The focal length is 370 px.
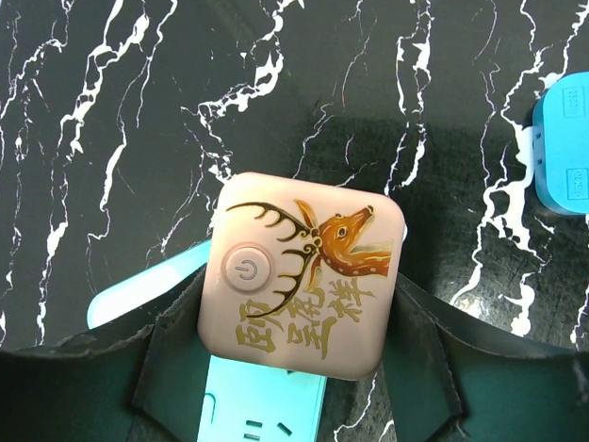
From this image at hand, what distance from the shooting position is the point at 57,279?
268 millimetres

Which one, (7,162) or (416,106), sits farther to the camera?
(7,162)

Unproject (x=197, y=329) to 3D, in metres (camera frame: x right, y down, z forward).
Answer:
(-0.030, 0.034, 0.114)

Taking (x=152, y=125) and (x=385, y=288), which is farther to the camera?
(x=152, y=125)

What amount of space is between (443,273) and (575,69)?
12.1 cm

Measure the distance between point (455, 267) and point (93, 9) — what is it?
30.5 centimetres

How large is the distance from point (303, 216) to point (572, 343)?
0.526ft

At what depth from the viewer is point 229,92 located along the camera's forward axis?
0.774 feet

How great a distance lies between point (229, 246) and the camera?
106mm

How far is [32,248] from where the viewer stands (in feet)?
0.908

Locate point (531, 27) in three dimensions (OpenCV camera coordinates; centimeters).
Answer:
(12.2, -10.0, 18.8)

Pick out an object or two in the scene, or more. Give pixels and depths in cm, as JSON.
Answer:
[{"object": "plug", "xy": [305, 272], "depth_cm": 10.7}, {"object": "socket", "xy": [262, 409], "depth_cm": 16.3}]

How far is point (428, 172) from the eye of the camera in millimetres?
198

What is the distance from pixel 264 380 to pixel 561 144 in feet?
0.565

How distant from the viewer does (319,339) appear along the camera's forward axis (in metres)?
0.108

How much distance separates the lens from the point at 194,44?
0.806ft

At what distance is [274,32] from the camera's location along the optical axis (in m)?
0.229

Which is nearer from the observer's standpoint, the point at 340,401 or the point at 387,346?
the point at 387,346
